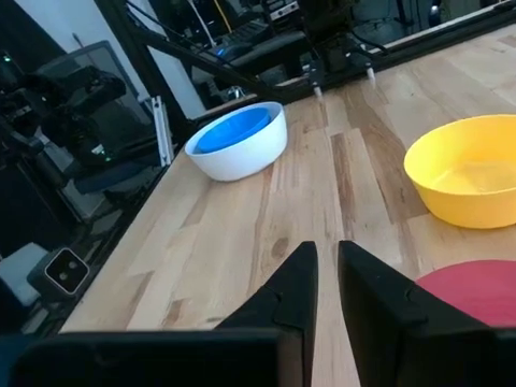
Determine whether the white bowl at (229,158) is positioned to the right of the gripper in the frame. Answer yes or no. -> No
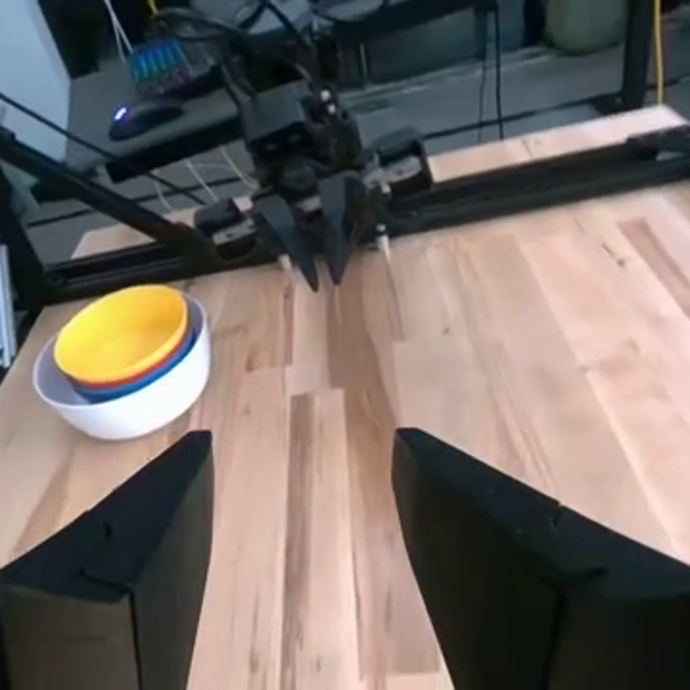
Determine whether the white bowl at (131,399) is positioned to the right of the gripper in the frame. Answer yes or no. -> No
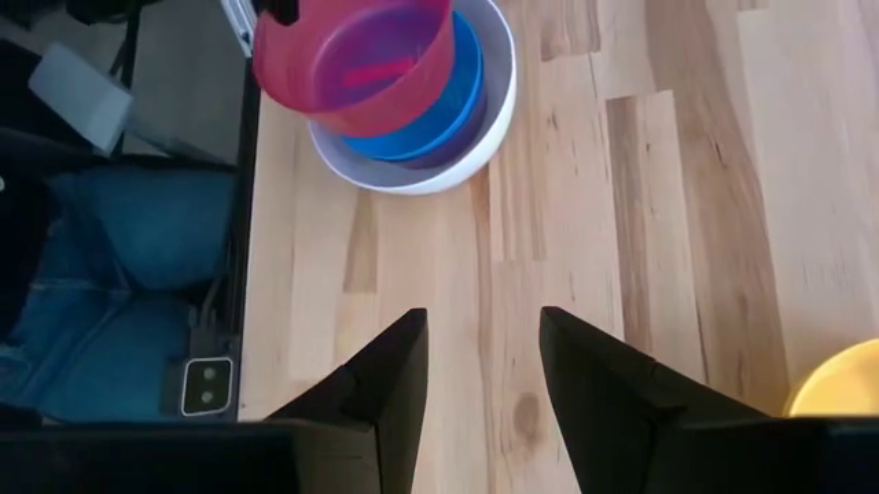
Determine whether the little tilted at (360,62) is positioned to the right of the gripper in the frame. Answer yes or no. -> No
